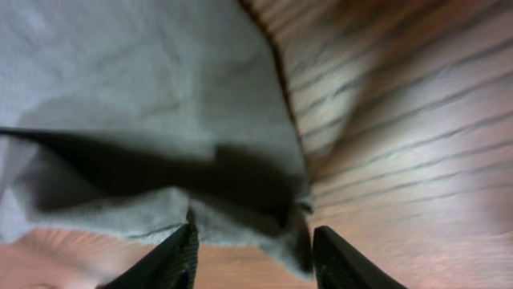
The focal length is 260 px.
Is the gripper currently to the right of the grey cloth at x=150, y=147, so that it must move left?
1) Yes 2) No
1
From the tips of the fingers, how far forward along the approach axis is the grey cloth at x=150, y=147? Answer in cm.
2.0cm
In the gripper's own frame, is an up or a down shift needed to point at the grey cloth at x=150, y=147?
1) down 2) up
2
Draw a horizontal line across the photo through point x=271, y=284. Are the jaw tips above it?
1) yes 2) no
1
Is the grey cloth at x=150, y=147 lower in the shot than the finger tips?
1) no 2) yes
1
